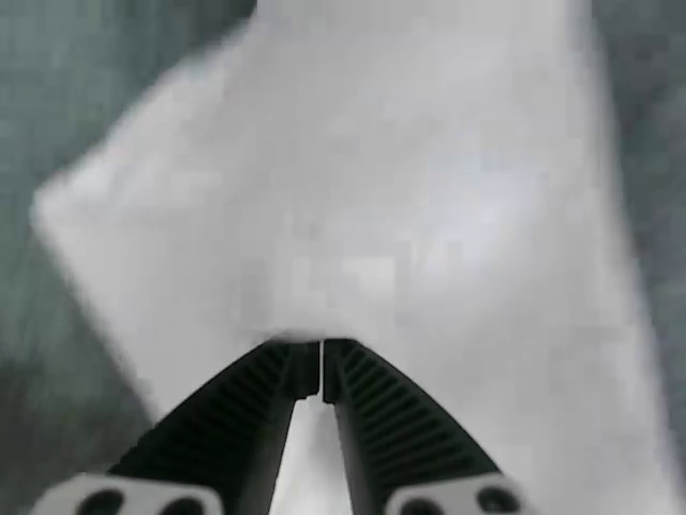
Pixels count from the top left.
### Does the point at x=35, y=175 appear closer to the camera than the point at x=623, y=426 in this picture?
Yes

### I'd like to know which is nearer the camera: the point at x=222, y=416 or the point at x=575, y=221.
In this photo, of the point at x=222, y=416 and the point at x=575, y=221, the one closer to the camera is the point at x=222, y=416.

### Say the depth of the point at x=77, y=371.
The image puts the point at x=77, y=371 at a depth of 15.0 cm.

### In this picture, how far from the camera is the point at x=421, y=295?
In this image, the depth of the point at x=421, y=295 is roughly 14.5 cm.

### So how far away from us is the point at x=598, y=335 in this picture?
Measured from the camera, the point at x=598, y=335 is 15.3 cm away.

